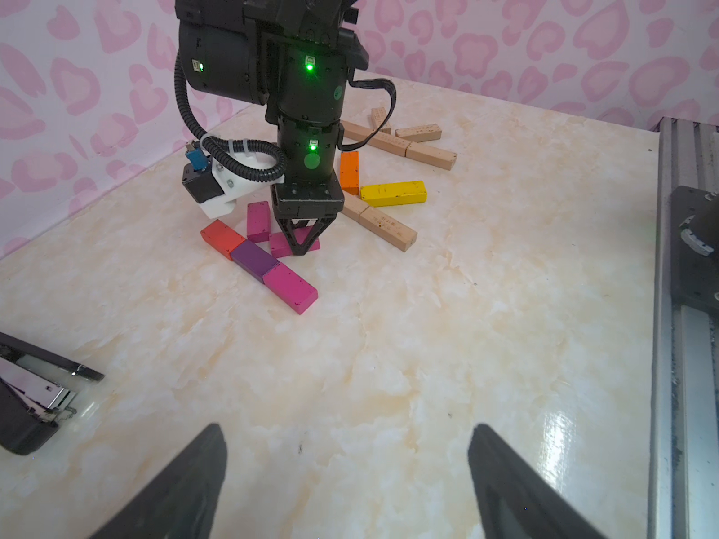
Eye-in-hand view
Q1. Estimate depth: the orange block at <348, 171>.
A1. approximately 0.457 m

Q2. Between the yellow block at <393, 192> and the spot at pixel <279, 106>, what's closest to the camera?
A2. the spot at pixel <279, 106>

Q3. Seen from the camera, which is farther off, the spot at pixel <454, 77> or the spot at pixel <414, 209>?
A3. the spot at pixel <454, 77>

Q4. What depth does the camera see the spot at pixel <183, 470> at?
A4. approximately 0.073 m

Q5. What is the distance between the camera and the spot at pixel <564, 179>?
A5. approximately 0.459 m

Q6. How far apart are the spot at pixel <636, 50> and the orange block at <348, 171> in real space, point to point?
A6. approximately 0.528 m

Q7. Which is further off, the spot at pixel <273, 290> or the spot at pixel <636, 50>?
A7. the spot at pixel <636, 50>

